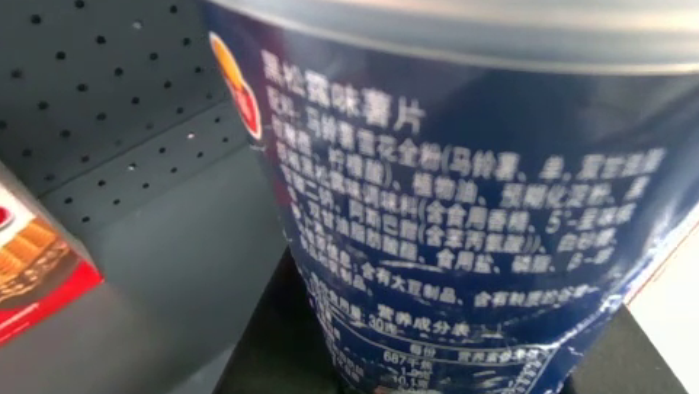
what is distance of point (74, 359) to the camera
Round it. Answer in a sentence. It's about 33 cm away.
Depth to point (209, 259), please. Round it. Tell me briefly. Depth: 37 cm.
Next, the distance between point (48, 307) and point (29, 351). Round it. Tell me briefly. Just about 3 cm.
